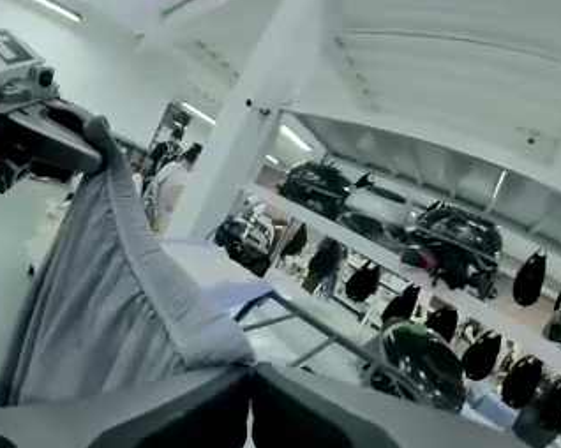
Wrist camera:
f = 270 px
the spot at pixel (325,350) vs the spot at pixel (124,32) farther: the spot at pixel (124,32)
the spot at pixel (274,127) / the spot at pixel (124,32) distance: 396 centimetres
camera range to the spot at pixel (394,87): 234 centimetres
lens-to-spot at pixel (325,117) distance: 108 centimetres
farther item, the spot at pixel (274,127) vs the spot at pixel (214,64): the spot at pixel (214,64)
